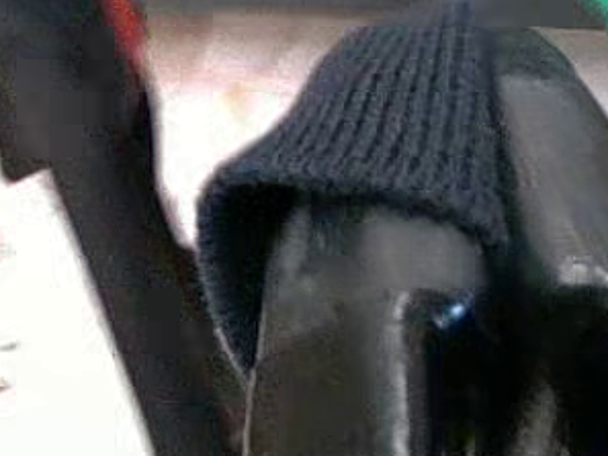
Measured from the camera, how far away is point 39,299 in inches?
41.94

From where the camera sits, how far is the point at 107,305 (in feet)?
0.865

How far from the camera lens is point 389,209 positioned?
64mm

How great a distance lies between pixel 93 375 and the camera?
3.236ft

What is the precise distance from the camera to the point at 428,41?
74 millimetres

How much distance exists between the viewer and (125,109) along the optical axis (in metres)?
0.242

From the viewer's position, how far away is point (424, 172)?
63 mm

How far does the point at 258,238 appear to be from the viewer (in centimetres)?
6.9

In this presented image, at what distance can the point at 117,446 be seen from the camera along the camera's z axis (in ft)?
3.049
